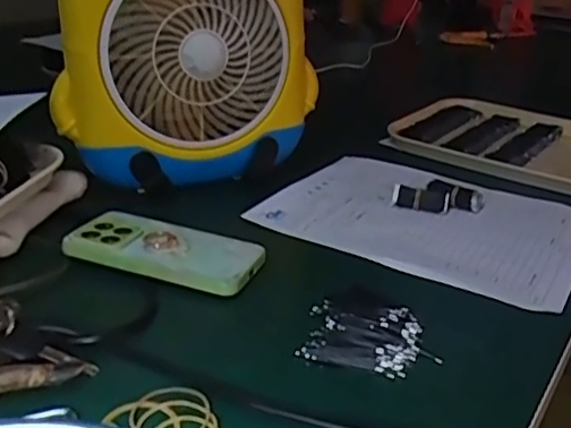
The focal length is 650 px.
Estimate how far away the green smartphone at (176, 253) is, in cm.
53.6
